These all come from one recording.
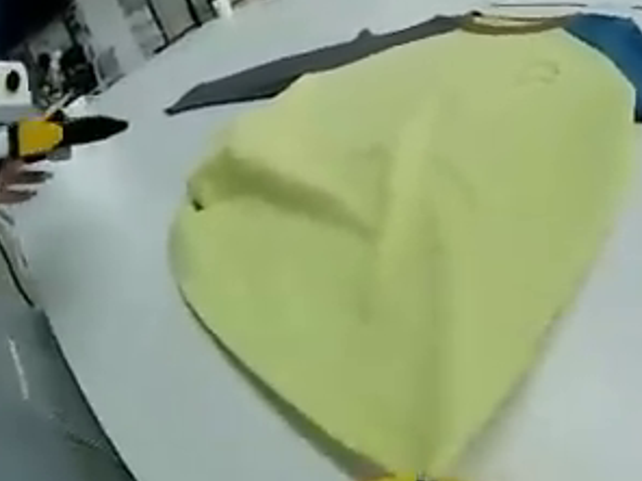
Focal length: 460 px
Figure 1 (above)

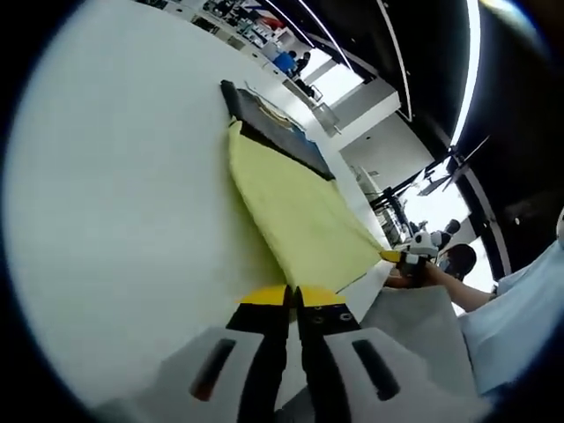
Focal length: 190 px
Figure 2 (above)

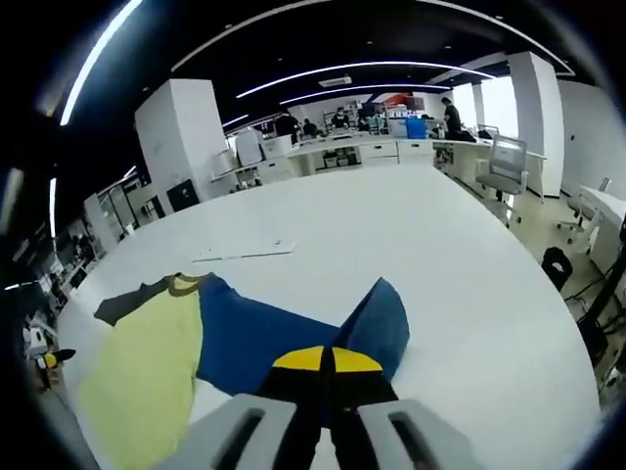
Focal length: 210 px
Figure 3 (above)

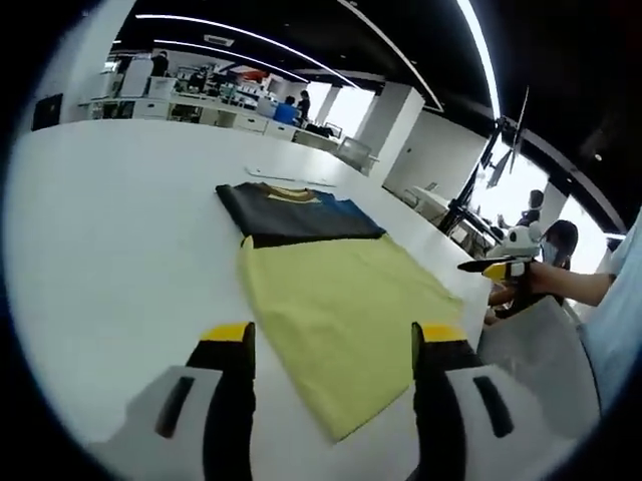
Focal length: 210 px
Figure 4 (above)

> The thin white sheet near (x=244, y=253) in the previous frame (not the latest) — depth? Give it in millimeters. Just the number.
410
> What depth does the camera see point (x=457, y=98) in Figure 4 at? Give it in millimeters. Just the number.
3050
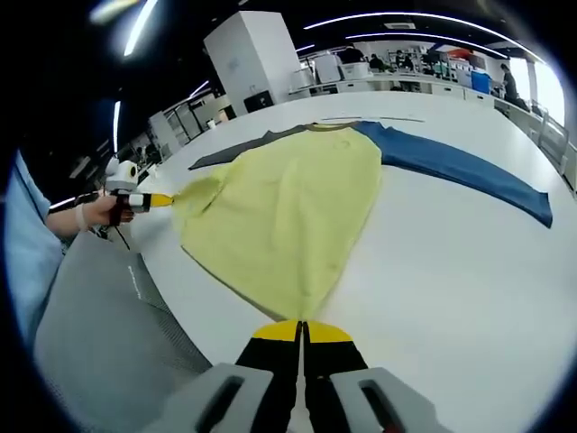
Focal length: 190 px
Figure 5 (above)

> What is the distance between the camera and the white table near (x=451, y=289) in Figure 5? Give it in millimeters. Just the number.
106
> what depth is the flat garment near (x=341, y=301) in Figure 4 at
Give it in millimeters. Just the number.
247
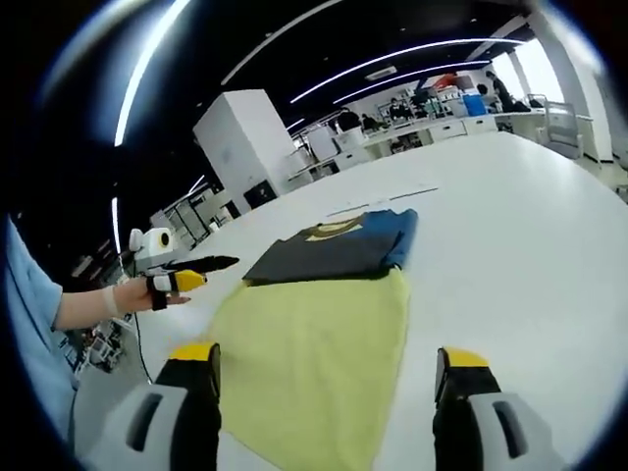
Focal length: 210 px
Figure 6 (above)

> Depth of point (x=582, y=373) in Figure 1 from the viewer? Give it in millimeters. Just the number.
132
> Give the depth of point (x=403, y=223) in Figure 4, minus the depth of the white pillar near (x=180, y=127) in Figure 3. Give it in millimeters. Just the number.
-1184
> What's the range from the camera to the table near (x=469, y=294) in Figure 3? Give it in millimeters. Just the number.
208
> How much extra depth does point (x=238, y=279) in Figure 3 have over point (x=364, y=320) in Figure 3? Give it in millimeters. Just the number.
212
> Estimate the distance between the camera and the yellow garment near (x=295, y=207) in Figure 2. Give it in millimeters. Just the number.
247
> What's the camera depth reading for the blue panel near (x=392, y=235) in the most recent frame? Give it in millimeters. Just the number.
297
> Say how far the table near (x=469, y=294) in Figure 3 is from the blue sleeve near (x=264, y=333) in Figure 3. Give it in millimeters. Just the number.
260
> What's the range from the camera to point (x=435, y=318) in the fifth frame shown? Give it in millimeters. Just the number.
98
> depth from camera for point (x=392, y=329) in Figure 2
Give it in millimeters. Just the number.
245
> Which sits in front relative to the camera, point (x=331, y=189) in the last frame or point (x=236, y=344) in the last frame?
point (x=236, y=344) in the last frame
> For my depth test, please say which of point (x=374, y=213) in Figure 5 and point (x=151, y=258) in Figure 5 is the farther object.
point (x=151, y=258) in Figure 5
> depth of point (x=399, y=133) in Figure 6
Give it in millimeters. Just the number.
2037
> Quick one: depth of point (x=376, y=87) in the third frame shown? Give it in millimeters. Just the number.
4513
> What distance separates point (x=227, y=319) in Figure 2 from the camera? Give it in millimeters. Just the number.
107
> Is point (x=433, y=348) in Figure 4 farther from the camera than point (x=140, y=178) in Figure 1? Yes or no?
no
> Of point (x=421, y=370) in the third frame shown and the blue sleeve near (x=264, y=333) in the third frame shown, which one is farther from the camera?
blue sleeve near (x=264, y=333) in the third frame shown
